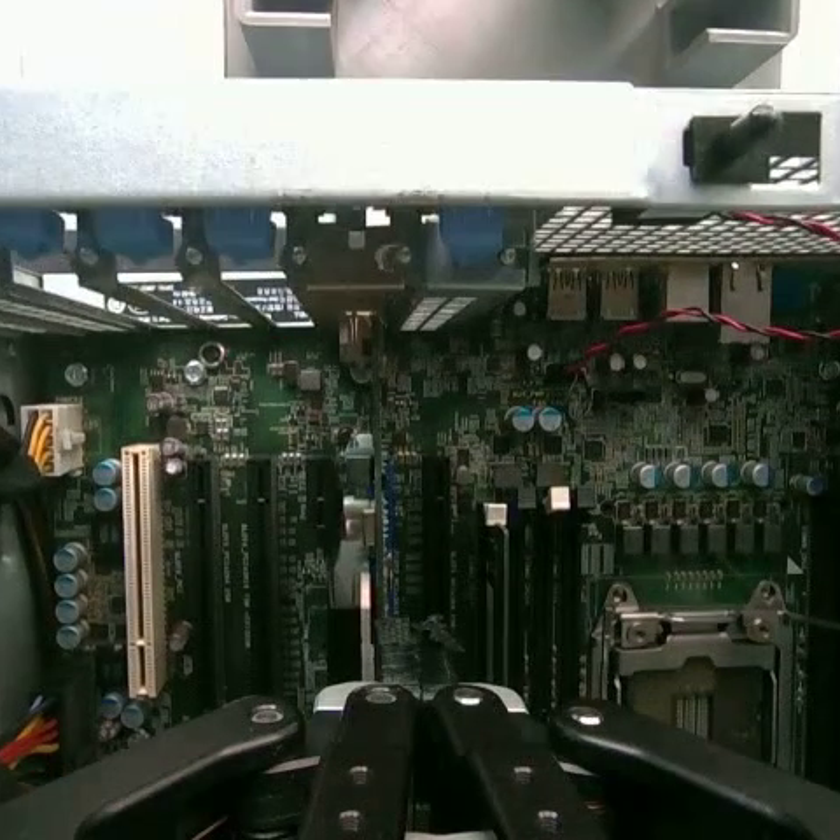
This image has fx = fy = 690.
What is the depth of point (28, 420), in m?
0.217
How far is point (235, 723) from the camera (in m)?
0.098
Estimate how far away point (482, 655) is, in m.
0.247
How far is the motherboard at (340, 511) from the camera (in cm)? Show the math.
Actual size ≈ 27.5 cm
Opposite edges: (50, 510), (810, 515)
Apparent size = √((810 - 50)² + (515 - 510)²) = 760 px
Distance from the camera = focal length × actual size / apparent size = 690 × 27.5 / 760 = 25.0 cm
